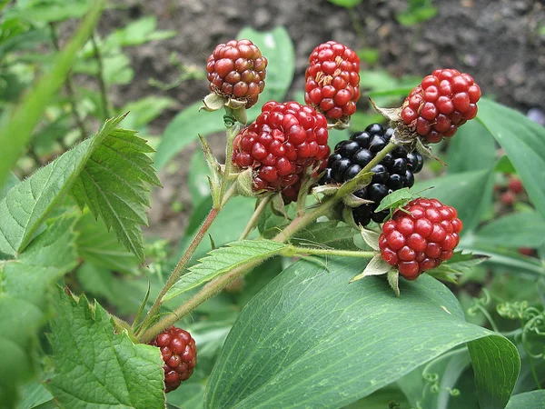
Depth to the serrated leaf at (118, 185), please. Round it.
18 centimetres.
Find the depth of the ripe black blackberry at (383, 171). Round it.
17 centimetres or so.
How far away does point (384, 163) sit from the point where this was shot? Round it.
18 centimetres, roughly.
